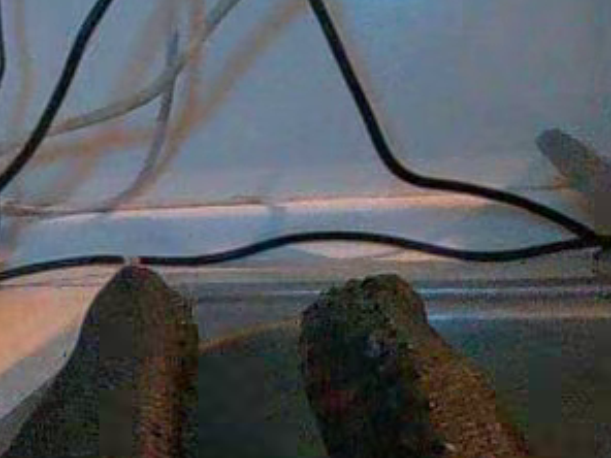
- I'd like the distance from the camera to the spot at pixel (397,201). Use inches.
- About 19.6 inches from the camera.
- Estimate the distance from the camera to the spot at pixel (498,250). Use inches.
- I'd estimate 19.0 inches.
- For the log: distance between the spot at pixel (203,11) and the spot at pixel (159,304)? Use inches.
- I'd say 16.7 inches.
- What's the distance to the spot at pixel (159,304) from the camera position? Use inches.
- About 3.7 inches from the camera.
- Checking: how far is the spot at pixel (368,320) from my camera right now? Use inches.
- 3.6 inches.
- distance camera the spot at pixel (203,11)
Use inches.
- Somewhere near 19.4 inches.
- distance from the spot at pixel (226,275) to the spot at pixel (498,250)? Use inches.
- roughly 6.2 inches
